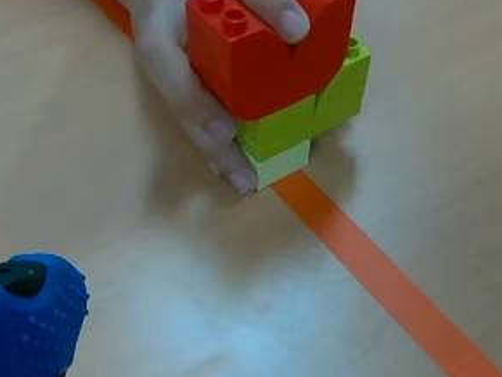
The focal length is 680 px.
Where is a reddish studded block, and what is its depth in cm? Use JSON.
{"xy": [239, 57], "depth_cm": 25.7}
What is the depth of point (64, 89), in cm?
35.4
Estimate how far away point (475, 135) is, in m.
0.353
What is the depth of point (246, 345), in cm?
28.2
